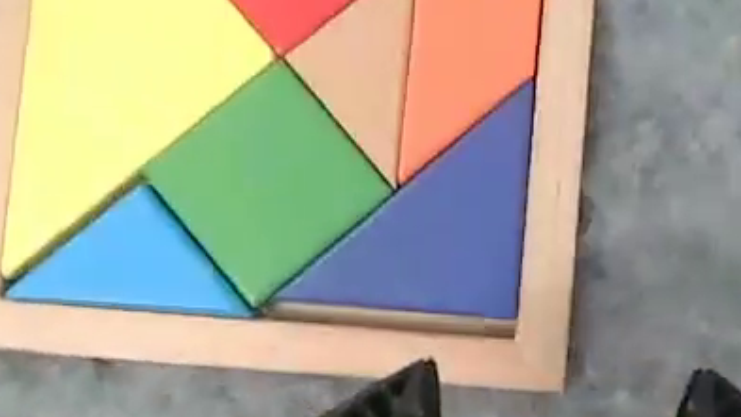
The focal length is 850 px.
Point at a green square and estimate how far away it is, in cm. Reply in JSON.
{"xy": [268, 182], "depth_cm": 16.8}
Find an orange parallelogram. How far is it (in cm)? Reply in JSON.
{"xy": [476, 14], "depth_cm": 17.2}
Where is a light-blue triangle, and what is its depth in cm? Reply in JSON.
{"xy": [136, 266], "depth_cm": 16.8}
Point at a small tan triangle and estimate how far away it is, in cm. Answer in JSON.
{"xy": [362, 59], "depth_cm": 17.1}
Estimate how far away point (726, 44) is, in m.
0.18
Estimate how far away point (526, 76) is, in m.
0.17
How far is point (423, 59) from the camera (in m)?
0.17
